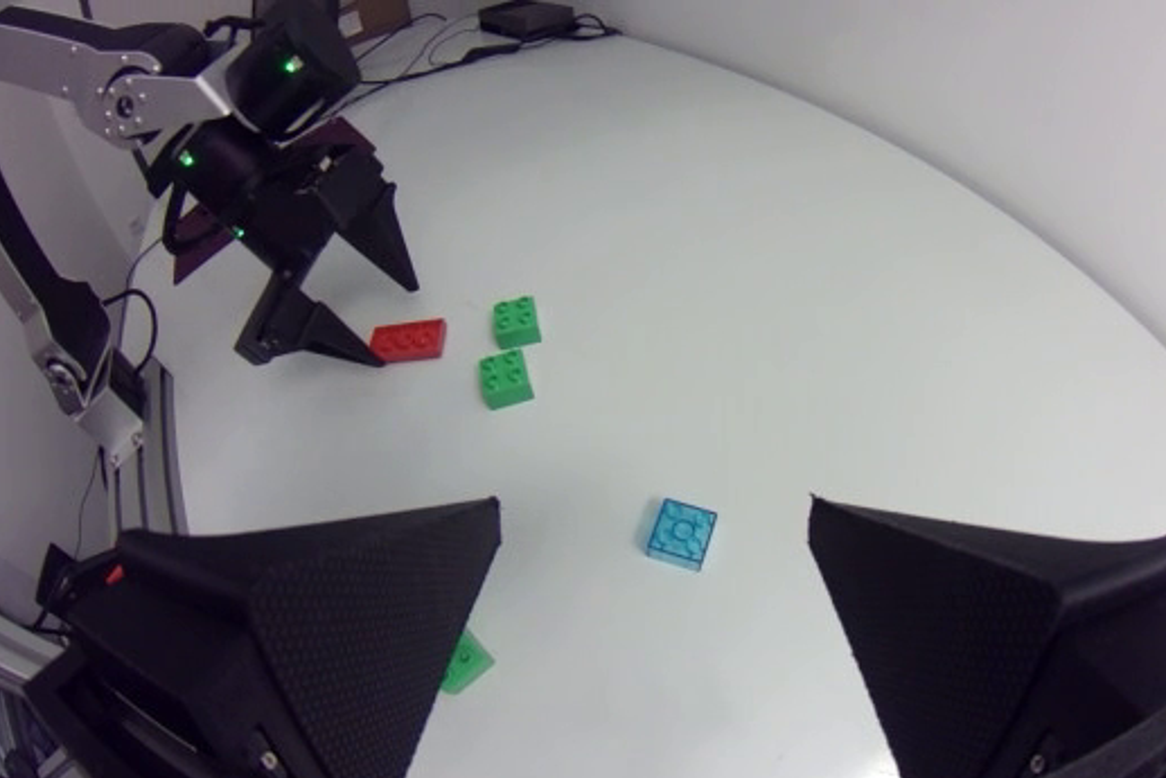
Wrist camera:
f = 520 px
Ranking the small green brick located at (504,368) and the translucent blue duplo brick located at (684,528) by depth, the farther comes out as the small green brick.
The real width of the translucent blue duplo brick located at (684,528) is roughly 3 cm.
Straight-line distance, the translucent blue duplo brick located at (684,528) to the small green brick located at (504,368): 16 cm.
